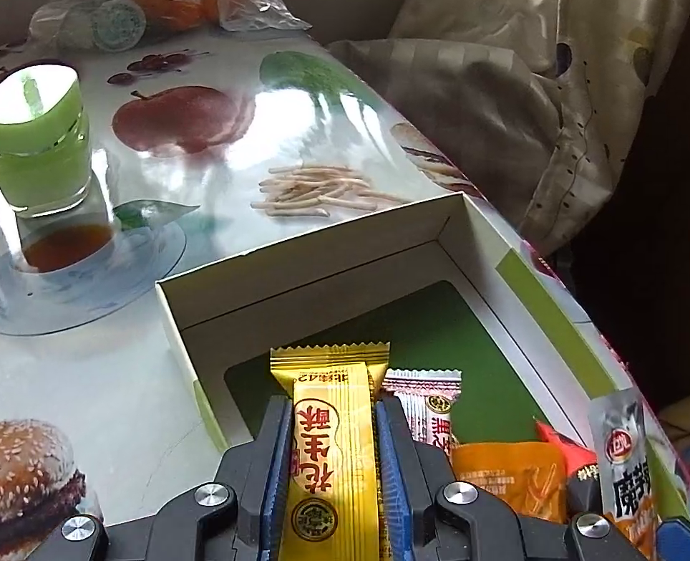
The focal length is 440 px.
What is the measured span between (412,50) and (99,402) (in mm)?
521

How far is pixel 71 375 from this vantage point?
0.480ft

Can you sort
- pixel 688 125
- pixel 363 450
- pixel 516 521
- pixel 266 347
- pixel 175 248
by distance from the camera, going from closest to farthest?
pixel 516 521, pixel 363 450, pixel 266 347, pixel 175 248, pixel 688 125

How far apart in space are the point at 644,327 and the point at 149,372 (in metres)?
0.920

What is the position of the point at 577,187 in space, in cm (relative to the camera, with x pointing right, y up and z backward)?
(30.0, 12.1, -50.2)

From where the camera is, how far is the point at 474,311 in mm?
207

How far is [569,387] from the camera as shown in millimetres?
180

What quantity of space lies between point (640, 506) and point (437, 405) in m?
0.091

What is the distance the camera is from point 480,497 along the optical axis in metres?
0.075

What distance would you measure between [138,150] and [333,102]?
0.459 feet

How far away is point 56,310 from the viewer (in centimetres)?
16.0

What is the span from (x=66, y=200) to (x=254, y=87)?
0.530 ft

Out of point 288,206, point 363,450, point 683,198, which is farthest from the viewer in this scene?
point 683,198

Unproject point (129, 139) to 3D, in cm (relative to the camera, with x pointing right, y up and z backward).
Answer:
(-12.9, 8.6, -23.3)

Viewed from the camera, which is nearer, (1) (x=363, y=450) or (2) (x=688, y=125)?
(1) (x=363, y=450)

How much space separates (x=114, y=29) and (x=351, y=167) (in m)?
0.241

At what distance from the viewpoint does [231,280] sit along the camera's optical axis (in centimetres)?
15.9

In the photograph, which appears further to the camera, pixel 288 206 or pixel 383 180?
pixel 383 180

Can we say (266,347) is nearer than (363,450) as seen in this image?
No

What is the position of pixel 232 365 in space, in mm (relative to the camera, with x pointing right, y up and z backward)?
(-43, -32, -163)

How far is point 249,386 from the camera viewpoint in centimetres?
16.0

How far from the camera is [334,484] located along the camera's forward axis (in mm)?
101

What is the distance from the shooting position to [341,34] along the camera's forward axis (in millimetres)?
548
